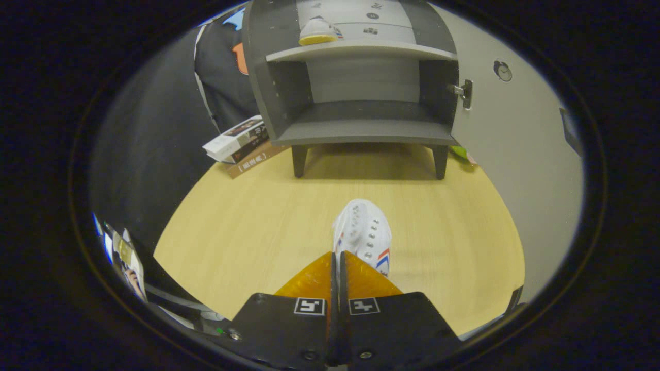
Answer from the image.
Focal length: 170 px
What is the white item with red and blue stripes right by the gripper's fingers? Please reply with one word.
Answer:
Shoe
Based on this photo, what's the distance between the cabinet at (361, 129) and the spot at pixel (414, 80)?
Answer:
336 mm
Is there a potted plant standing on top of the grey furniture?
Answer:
No, there isn't.
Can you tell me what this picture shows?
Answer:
A robot gripper with orange fingers is at a white shoe on a light wooden surface, in front of a small dark grey cabinet with its door open.
